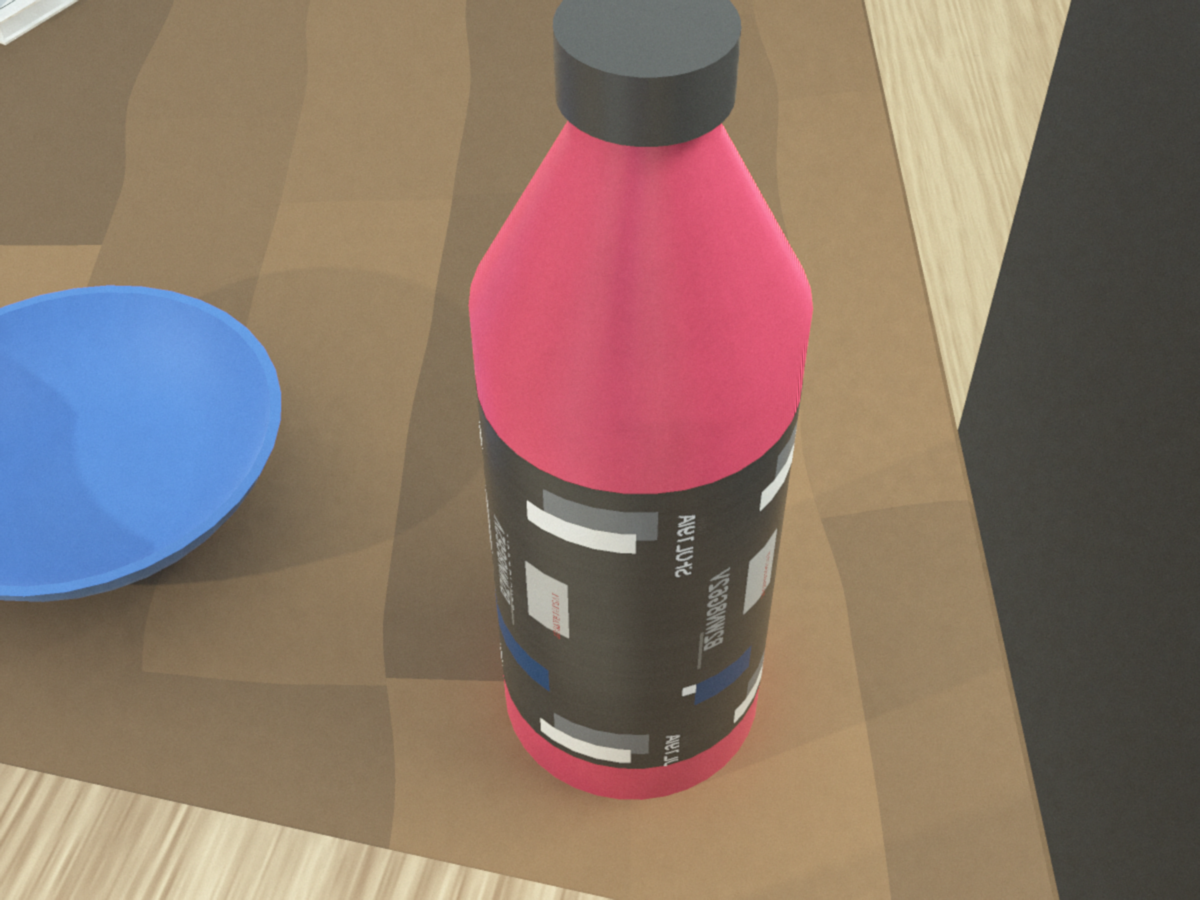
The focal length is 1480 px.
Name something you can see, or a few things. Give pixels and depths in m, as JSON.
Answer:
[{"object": "bottle", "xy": [638, 408], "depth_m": 0.256}]

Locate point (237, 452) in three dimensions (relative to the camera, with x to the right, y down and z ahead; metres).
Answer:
(-0.103, 0.001, 0.418)

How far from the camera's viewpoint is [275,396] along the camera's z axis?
16.09 inches

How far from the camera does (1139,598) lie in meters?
0.939

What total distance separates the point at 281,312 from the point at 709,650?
21.8cm

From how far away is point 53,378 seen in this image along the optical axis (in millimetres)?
439

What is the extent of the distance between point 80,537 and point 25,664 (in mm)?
40

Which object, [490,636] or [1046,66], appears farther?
[1046,66]

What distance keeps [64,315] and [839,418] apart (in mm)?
232

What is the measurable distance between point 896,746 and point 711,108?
0.634 feet

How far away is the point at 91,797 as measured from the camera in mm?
358

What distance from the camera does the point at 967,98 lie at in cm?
187.6

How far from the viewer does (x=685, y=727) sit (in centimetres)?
33.7

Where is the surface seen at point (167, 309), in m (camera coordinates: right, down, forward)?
(-0.128, -0.042, 0.437)

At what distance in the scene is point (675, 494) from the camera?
273 mm

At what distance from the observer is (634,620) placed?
302mm

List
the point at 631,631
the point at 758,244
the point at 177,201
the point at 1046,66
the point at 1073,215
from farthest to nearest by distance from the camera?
the point at 1046,66 → the point at 1073,215 → the point at 177,201 → the point at 631,631 → the point at 758,244

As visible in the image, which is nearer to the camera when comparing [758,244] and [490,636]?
[758,244]
